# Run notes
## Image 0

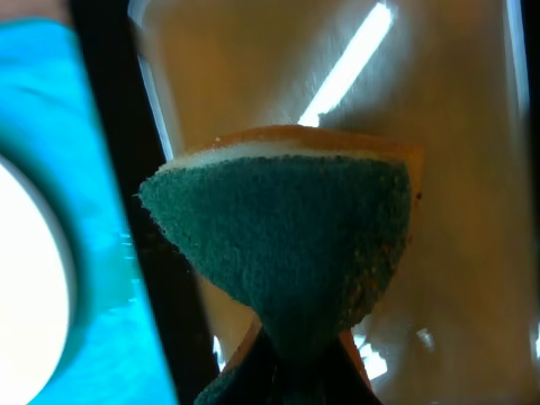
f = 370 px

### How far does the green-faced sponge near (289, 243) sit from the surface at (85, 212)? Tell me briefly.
They're about 7.0 in apart.

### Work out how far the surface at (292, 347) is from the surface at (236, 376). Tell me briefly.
approx 0.5 in

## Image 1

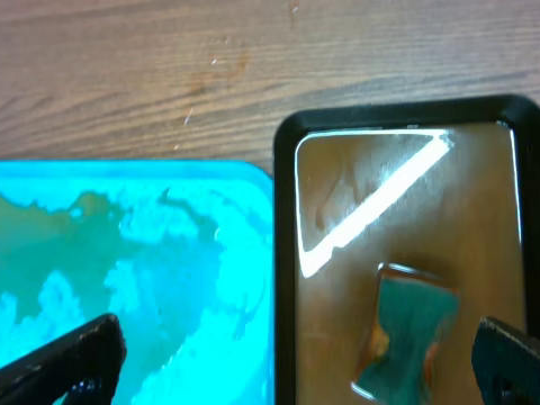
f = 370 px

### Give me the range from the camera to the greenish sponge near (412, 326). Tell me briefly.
I'd estimate 9.8 in.

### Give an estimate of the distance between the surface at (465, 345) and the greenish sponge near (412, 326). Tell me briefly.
The distance is about 2.0 in.

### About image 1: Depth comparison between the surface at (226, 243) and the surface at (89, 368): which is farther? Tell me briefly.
My answer is the surface at (226, 243).

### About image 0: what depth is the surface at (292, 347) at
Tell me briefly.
I'd estimate 2.8 in.

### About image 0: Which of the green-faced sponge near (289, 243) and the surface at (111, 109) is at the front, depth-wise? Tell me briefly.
I'd say the green-faced sponge near (289, 243).

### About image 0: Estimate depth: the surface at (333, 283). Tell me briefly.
It's 2.7 in away.

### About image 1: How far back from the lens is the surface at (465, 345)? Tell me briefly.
Roughly 10.2 in from the viewpoint.

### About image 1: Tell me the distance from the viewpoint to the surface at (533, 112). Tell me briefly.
Estimated at 9.0 in.

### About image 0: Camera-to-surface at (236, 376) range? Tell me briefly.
Maybe 2.5 in.

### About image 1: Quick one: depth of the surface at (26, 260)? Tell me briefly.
The depth is 15.4 in.

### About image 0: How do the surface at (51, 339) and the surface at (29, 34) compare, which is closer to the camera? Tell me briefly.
The surface at (29, 34), by the look of it.

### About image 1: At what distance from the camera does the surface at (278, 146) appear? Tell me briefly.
Close to 12.3 in.

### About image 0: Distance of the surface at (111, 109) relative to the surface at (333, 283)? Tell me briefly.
I'd say 6.5 in.

